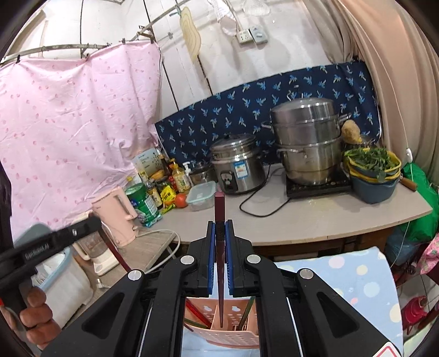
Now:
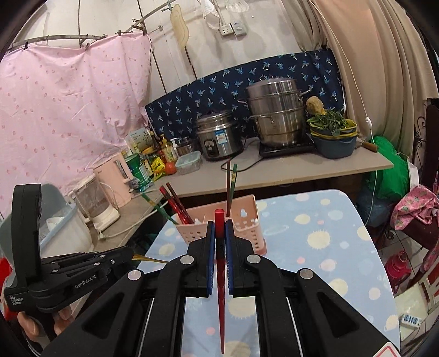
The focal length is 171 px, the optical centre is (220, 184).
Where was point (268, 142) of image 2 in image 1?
[297, 178]
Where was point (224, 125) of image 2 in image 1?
[244, 155]
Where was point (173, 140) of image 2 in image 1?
[186, 164]
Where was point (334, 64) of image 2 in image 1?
[369, 79]
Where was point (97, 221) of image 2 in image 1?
[96, 262]
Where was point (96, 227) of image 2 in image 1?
[95, 269]
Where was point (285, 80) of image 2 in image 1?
[321, 103]
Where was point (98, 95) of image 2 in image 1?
[99, 113]
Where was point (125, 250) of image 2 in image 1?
moved
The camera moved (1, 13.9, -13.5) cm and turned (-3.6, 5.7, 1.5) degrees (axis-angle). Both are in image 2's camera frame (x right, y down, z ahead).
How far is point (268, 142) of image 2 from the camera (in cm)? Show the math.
Match in image 1: (297, 178)
Lens distortion: too large to triangulate
Depth by eye ≈ 79.9 cm
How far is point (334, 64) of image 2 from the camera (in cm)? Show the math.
Match in image 1: (369, 79)
Lens distortion: too large to triangulate
Depth by eye ≈ 67.8 cm
